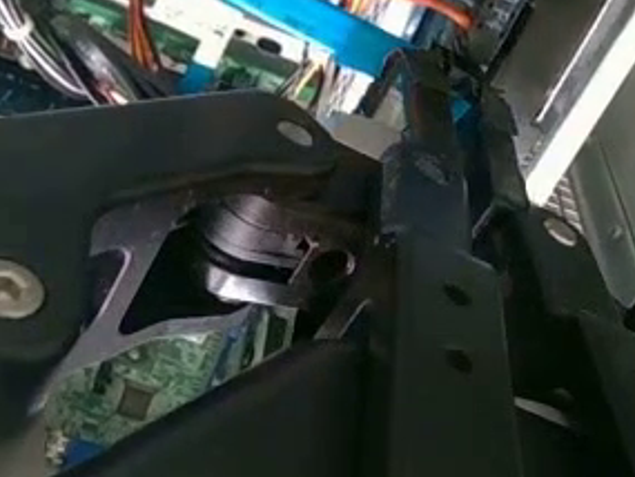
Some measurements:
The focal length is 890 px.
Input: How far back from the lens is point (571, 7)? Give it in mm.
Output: 149 mm
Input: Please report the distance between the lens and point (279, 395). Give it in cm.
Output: 8 cm
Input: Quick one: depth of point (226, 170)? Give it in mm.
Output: 99 mm
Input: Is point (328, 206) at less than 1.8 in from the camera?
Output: No
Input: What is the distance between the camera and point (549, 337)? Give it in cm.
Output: 11 cm
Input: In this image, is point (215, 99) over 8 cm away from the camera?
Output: Yes
